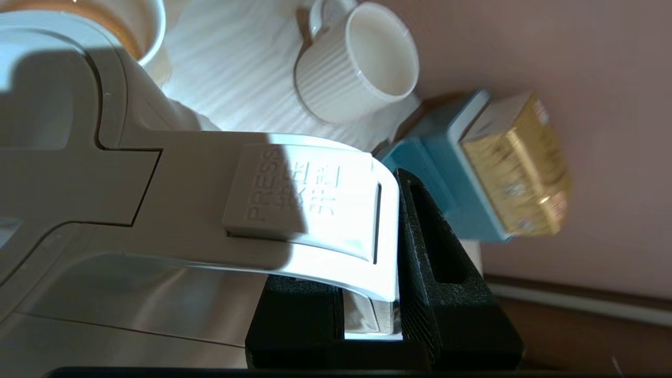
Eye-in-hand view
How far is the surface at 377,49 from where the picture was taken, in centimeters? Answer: roughly 34.8 cm
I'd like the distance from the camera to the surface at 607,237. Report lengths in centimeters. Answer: roughly 47.8 cm
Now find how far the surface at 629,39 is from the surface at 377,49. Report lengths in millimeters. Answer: roughly 215 mm
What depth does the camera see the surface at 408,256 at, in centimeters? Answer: roughly 8.7 cm
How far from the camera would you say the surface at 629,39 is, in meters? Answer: roughly 0.280 m
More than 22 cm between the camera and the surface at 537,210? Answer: yes
